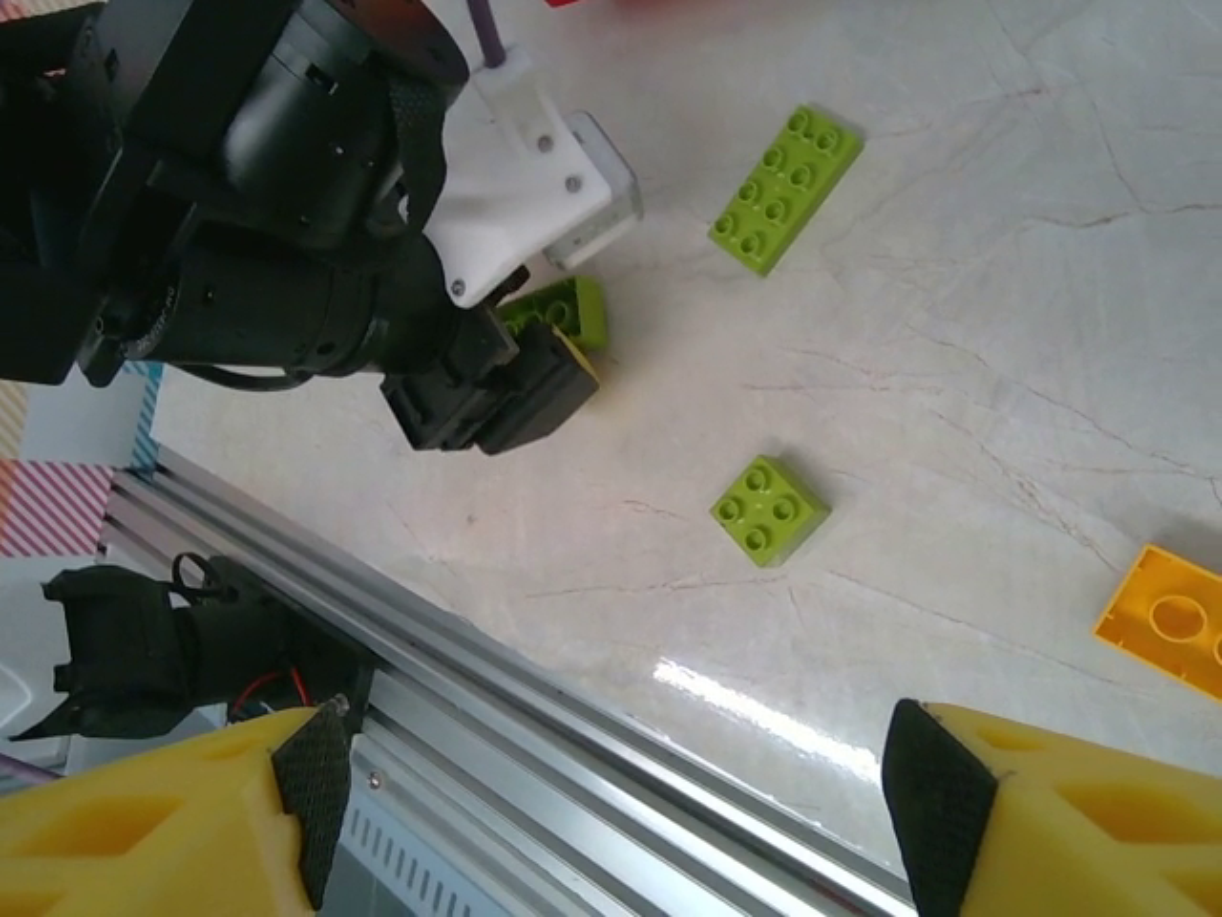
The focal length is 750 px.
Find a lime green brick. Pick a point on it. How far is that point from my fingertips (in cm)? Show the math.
Where the fingertips would meet: at (614, 744), depth ≈ 9.3 cm
Lime green brick: at (812, 153), depth ≈ 29.8 cm
Ahead = object depth - fingertip depth = 29.8 - 9.3 = 20.5 cm
Right of the fingertips ≈ 8.3 cm
Down from the fingertips ≈ -15.8 cm
Distance = sqrt(ahead^2 + right^2 + down^2) = sqrt(20.5^2 + 8.3^2 + (-15.8)^2) = 27.2 cm
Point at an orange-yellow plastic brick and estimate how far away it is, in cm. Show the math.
Location: (1165, 612)
Edges: (1156, 667), (1206, 571)
Apparent size = sqrt((1206 - 1156)^2 + (667 - 571)^2) = 108 px
Real size ≈ 3.0 cm
Distance from the camera = focal length * real size / apparent size = 750 * 3.0 / 108 = 20.8 cm
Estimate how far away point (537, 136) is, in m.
0.237
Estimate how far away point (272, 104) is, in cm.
16.9
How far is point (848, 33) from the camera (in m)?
0.303
